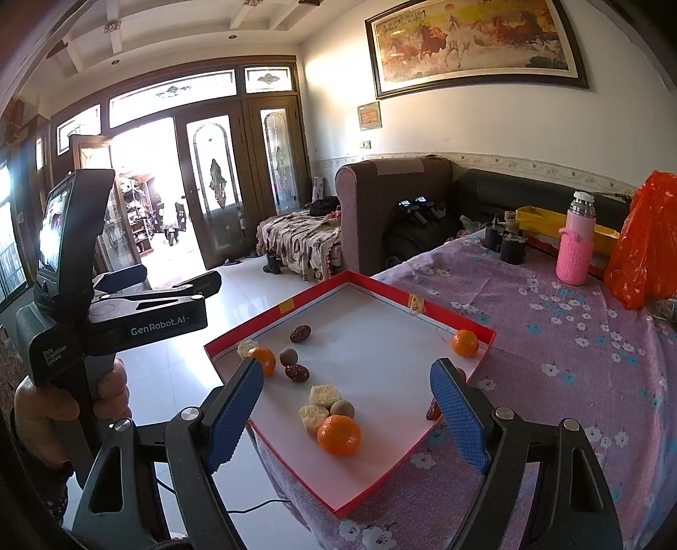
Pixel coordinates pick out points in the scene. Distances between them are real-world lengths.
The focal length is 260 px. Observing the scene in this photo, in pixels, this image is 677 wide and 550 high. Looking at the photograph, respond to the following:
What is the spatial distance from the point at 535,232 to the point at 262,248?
2.611 metres

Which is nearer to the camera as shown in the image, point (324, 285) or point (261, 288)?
point (324, 285)

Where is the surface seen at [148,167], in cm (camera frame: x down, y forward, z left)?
(-155.2, 228.0, 246.5)

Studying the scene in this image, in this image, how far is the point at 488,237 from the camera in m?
0.552

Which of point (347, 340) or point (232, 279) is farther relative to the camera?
point (232, 279)

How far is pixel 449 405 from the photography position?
0.297ft

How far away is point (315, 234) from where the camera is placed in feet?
6.615

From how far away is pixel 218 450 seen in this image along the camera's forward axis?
64 mm

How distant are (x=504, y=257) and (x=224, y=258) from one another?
3.059 metres

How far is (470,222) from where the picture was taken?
125.8 centimetres

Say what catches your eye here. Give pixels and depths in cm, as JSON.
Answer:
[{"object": "table", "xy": [550, 322], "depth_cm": 31.1}, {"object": "flat red box", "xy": [423, 303], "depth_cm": 34.6}]

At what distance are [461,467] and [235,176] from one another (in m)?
3.276

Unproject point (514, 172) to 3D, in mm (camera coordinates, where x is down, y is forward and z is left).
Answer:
(-842, 1419, -1193)

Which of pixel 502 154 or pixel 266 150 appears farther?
pixel 266 150

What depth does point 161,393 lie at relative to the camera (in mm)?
1171

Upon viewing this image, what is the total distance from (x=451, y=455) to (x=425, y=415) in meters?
0.049

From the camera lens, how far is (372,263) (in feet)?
5.366

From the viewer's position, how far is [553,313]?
12.84 inches
